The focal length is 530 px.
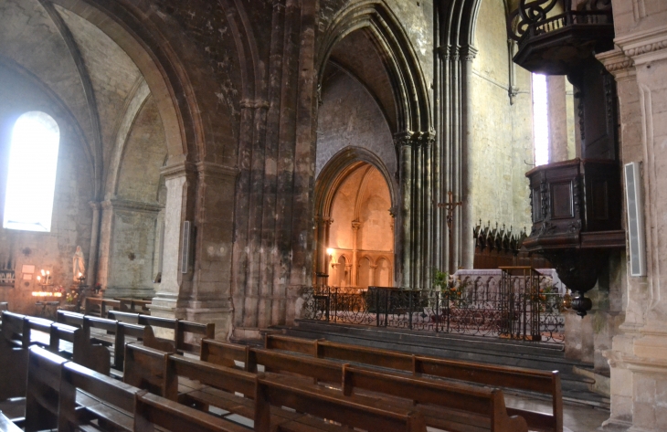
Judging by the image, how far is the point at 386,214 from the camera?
2628cm

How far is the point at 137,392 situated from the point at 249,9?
36.3 feet

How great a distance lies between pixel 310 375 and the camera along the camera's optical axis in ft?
13.0

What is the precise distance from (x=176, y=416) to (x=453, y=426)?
6.00 ft

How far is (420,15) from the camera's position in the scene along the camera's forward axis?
59.6 feet

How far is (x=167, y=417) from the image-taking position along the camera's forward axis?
2426 millimetres

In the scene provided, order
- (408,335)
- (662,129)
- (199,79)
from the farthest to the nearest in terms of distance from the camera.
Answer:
(199,79) > (408,335) > (662,129)

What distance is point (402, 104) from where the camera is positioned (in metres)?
18.1

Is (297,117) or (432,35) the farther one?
(432,35)

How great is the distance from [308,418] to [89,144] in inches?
652

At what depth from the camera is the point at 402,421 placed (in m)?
2.19

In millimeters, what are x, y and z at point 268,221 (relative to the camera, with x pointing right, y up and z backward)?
(-1456, -122, -11766)

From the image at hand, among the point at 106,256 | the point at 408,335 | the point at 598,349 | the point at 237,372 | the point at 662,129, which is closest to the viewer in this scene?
the point at 237,372

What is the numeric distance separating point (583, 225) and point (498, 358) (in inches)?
102

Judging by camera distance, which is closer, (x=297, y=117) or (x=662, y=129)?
(x=662, y=129)

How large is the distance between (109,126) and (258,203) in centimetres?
841

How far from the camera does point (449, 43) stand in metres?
18.6

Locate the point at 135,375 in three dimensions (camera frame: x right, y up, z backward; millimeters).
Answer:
(-1600, -1294, -4270)

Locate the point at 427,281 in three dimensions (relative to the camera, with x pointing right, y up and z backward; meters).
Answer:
(3.09, -2.17, -17.42)

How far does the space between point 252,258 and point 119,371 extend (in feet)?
19.5

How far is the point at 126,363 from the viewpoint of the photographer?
4.21 meters

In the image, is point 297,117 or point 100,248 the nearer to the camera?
point 297,117

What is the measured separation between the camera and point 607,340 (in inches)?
234
